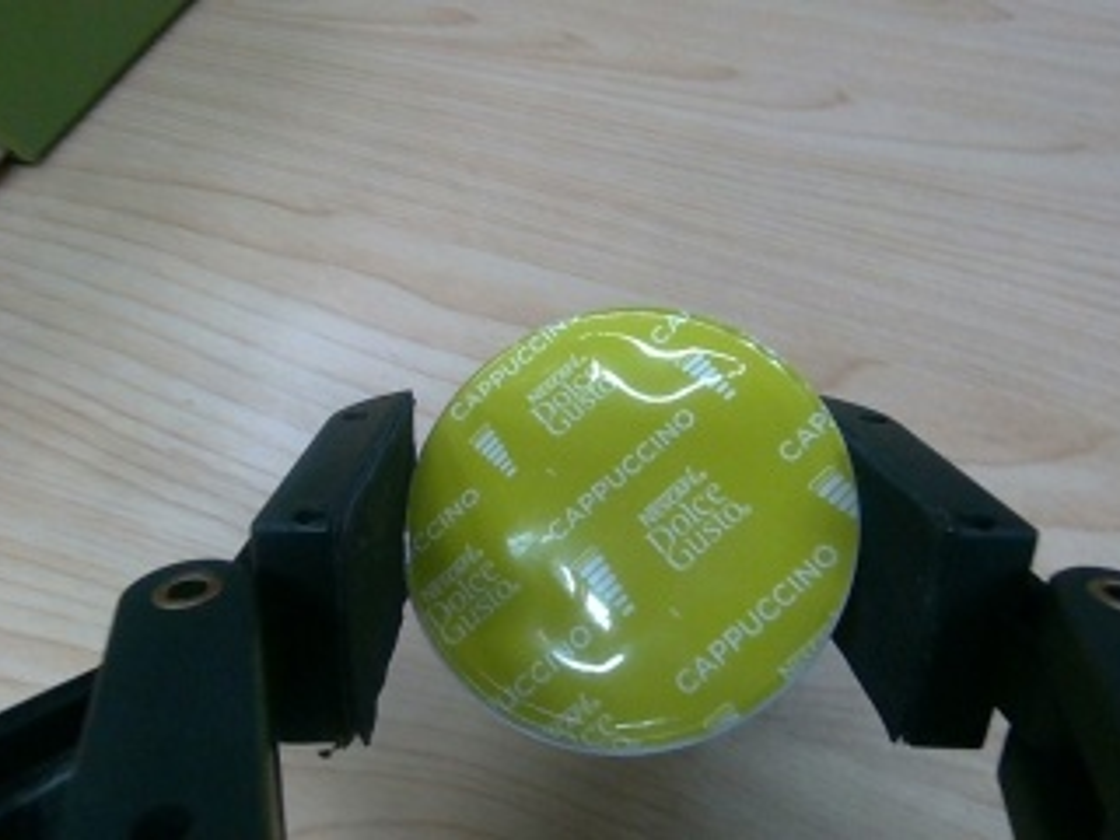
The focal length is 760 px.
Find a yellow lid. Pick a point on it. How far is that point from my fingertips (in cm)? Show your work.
Where the fingertips would meet: pixel (587, 463), depth ≈ 11.2 cm
Yellow lid: pixel (635, 498), depth ≈ 8.2 cm
Ahead = object depth − fingertip depth = 8.2 − 11.2 = -3.0 cm
Right of the fingertips ≈ 0.3 cm
Down from the fingertips ≈ 0.2 cm
Distance = √(ahead² + right² + down²) = √((-3.0)² + 0.3² + 0.2²) = 3.0 cm
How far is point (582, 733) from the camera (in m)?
0.079
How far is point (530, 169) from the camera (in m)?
0.202
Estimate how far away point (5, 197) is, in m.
0.195
